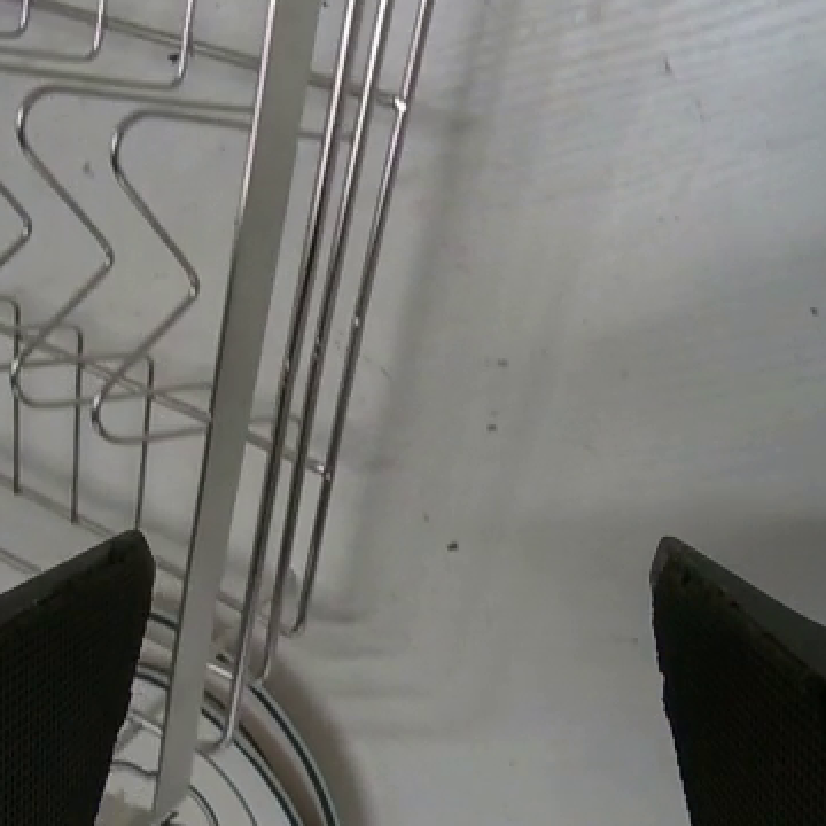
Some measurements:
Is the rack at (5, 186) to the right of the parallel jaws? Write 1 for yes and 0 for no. 0
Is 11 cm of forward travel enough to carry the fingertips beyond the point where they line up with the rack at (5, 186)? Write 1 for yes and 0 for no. 0
